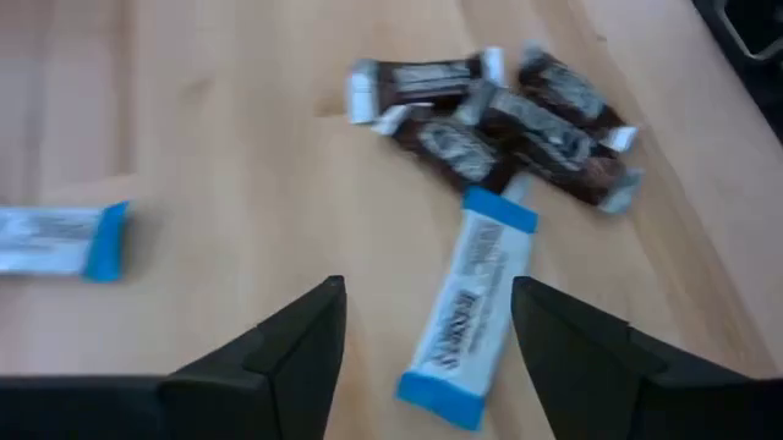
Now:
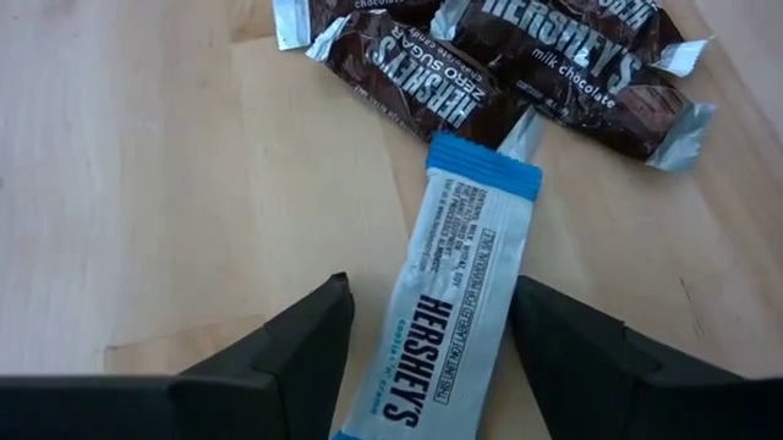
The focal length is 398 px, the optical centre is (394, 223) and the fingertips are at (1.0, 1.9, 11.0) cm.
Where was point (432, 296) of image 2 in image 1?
[467, 291]
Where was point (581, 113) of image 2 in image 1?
[557, 173]
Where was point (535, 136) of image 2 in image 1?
[528, 187]
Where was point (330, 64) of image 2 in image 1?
[396, 137]
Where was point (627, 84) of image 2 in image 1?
[586, 156]
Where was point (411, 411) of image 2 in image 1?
[452, 359]
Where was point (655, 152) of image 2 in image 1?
[602, 200]
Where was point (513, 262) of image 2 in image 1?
[518, 271]
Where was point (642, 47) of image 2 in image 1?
[596, 130]
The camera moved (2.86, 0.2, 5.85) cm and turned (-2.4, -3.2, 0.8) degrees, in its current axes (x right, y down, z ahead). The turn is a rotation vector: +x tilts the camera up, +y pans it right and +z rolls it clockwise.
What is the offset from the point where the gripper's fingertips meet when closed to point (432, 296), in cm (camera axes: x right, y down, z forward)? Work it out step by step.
In image 1: (467, 291)
Lens distortion: small
Corrected for the turn = (467, 291) rotated by (2.4, 3.2, -0.8) degrees = (491, 273)
Shift in x = 491 - 432 = 59 px
Pixels from centre = 491 - 394 = 97 px
Depth = (focal length × move right - pixels from centre × move ahead) / shift = (398 × 2.86 - 97 × 5.85) / 59 = (1138.28 - 567.45) / 59 = 570.83 / 59 = 9.7 cm
Right of the camera = (x - centre x) × depth / focal length = (432 - 394) × 9.7 / 398 = 0.9 cm
Down from the camera = (y - centre y) × depth / focal length = (296 - 223) × 9.7 / 398 = 1.8 cm
Offset = (right, down, depth) - fingertips = (0.9, 1.8, 9.7) - (1.0, 1.9, 11.0) = (-0.1, -0.1, -1.3) cm
Is that point where the fingertips would close? yes
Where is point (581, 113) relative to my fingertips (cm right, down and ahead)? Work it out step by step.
In image 1: (557, 173)
Lens distortion: small
Corrected for the turn = (557, 173) rotated by (2.4, 3.2, -0.8) degrees = (584, 152)
Shift in y = 152 - 113 = 39 px
Pixels from centre = 152 - 223 = -71 px
Depth = (focal length × move down - pixels from centre × move ahead) / shift = (398 × 0.2 - (-71) × 5.85) / 39 = (79.6 - (-415.35)) / 39 = 494.95 / 39 = 12.7 cm
Right of the camera = (x - centre x) × depth / focal length = (581 - 394) × 12.7 / 398 = 6.0 cm
Down from the camera = (y - centre y) × depth / focal length = (113 - 223) × 12.7 / 398 = -3.5 cm
Offset = (right, down, depth) - fingertips = (6.0, -3.5, 12.7) - (1.0, 1.9, 11.0) = (5.0, -5.4, 1.7) cm
Is that point where the fingertips would close? no
